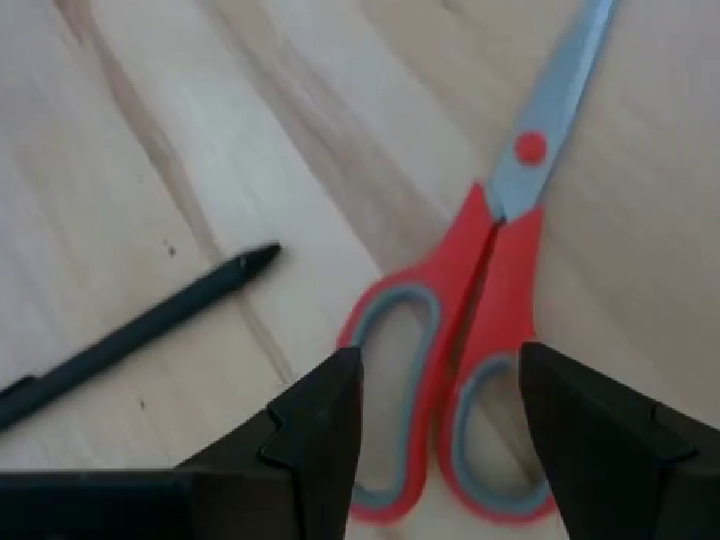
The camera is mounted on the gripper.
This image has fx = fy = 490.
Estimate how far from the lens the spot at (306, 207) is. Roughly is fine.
7 inches
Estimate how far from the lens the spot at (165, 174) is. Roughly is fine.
7 inches
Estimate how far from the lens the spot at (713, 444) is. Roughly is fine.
2 inches
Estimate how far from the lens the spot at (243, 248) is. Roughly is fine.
7 inches
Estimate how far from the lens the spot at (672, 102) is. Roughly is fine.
6 inches
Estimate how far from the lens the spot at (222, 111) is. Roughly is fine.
7 inches
